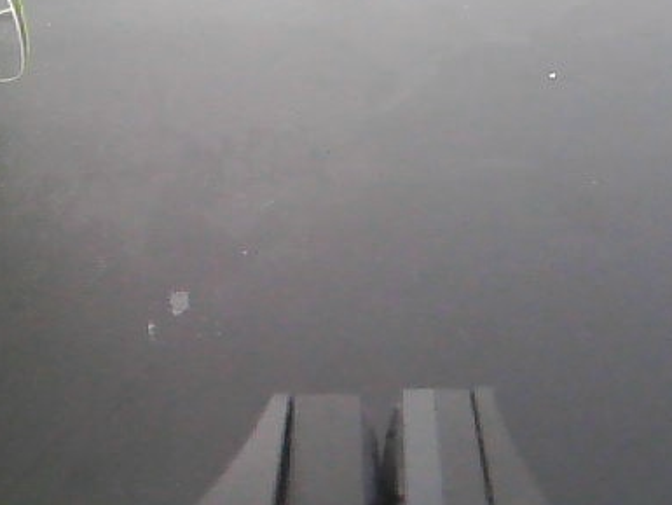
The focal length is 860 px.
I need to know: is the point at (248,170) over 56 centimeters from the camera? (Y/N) N
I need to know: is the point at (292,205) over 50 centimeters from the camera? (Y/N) N
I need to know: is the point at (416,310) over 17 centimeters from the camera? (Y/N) Y
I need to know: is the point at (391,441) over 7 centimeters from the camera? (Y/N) Y
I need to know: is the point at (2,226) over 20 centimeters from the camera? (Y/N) Y
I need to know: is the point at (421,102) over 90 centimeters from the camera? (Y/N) N
